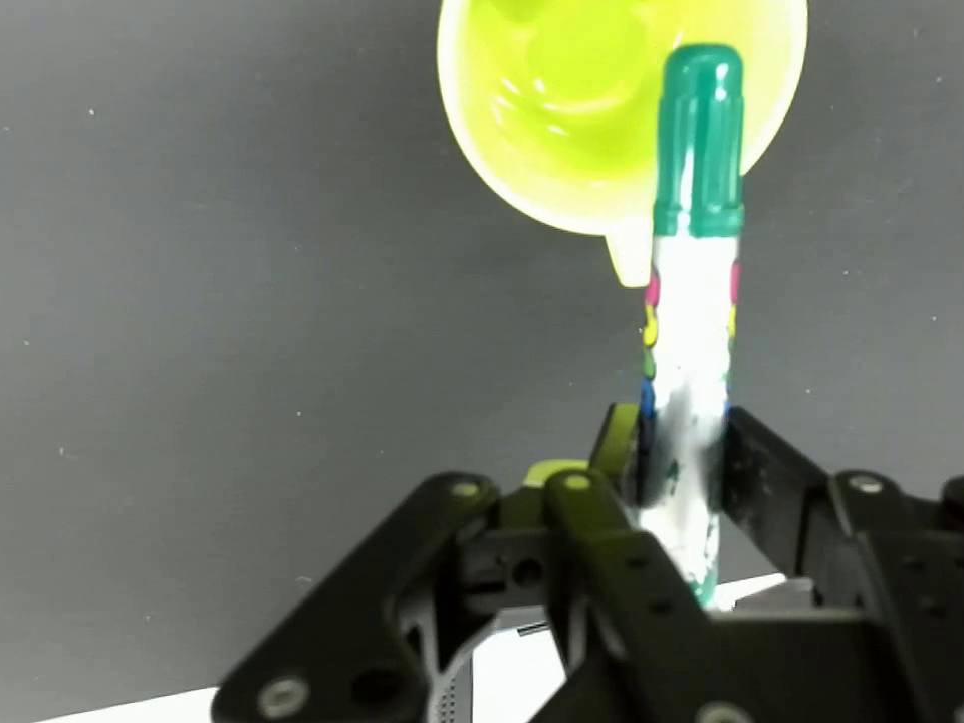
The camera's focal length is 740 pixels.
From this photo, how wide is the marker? 1.8 centimeters
